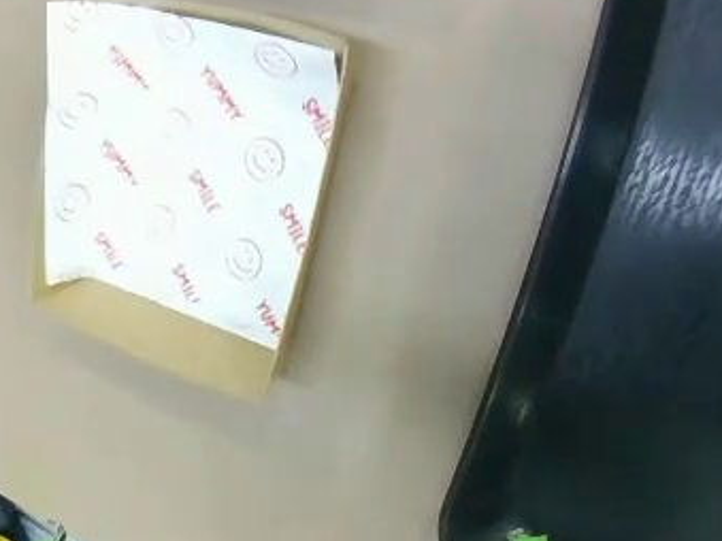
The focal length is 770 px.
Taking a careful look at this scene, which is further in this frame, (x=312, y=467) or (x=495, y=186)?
(x=312, y=467)

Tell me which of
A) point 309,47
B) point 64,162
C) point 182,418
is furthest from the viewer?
point 182,418

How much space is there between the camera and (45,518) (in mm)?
401

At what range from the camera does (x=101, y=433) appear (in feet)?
1.223

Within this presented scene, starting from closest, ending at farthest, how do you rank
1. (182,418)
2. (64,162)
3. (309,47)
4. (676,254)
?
(676,254)
(309,47)
(64,162)
(182,418)

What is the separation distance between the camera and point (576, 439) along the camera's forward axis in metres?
0.281

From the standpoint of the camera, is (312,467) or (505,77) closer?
(505,77)

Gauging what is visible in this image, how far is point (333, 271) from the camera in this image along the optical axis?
1.025 ft

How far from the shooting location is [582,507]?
0.284 meters

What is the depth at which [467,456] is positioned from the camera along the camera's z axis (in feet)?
0.889

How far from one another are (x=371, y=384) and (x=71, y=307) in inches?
5.67

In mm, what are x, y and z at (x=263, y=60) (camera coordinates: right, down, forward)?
(-37, -82, 294)

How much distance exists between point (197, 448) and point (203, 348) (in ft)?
0.175

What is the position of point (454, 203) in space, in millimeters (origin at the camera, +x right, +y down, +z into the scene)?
(35, -25, 290)

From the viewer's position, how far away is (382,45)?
0.289 metres

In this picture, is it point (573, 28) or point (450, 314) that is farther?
point (450, 314)

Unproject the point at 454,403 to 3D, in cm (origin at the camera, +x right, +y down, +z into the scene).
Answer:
(3.8, 5.2, 30.3)

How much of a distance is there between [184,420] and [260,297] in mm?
77

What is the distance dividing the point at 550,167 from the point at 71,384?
0.257m

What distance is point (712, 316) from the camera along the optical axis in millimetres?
255

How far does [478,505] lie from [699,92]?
0.171 meters

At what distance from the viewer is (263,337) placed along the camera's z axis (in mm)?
328

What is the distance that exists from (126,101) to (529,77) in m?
0.169
